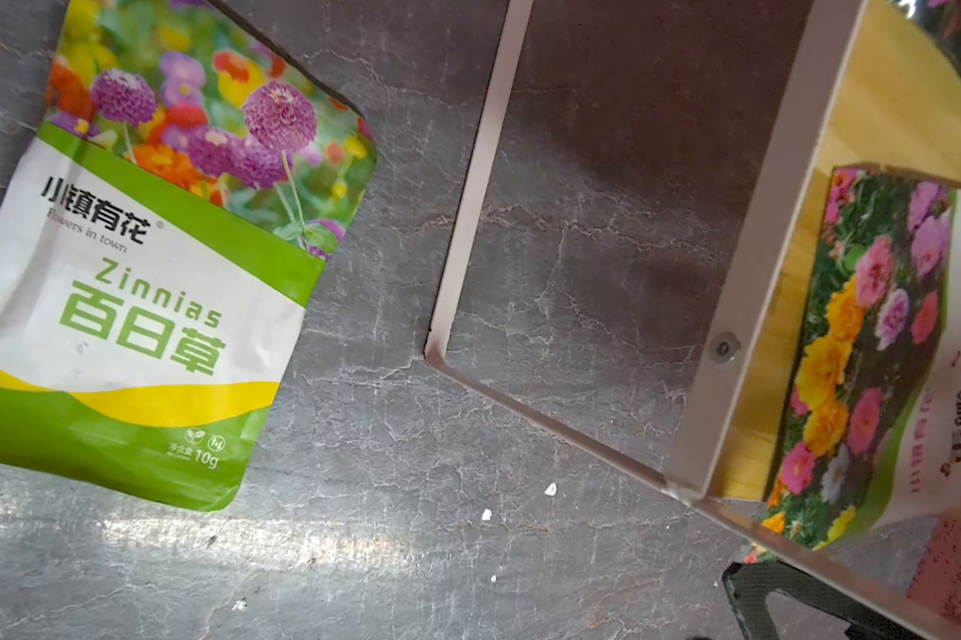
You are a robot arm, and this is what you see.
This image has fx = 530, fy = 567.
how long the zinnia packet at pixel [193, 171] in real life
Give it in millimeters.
173
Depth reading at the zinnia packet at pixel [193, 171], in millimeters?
203
